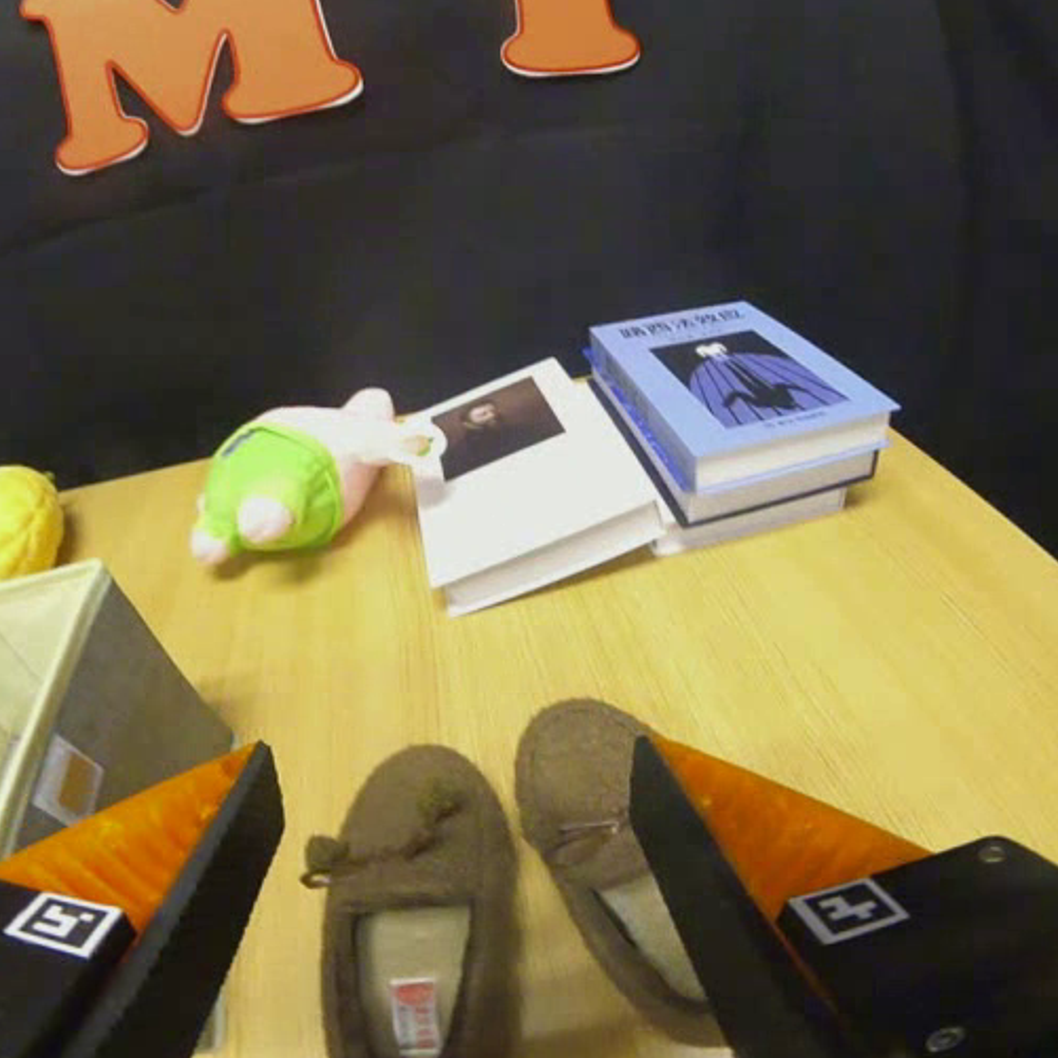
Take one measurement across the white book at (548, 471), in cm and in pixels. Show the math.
Actual size ≈ 16.4 cm
Opposite edges: (418, 522), (625, 441)
Size in pixels = √((625 − 418)² + (522 − 441)²) = 222 px
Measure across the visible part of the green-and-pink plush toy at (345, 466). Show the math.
Actual size ≈ 17.7 cm
Opposite edges: (201, 497), (437, 447)
Size in pixels = √((437 − 201)² + (497 − 447)²) = 241 px
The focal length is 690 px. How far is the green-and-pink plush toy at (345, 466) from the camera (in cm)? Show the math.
Distance from the camera = focal length × actual size / size in pixels = 690 × 17.7 / 241 = 50.7 cm
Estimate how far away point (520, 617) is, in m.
0.436
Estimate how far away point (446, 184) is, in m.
0.708
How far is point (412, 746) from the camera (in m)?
0.326
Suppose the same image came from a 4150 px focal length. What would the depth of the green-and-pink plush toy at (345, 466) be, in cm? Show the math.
Distance from the camera = focal length × actual size / size in pixels = 4150 × 17.7 / 241 = 304.8 cm
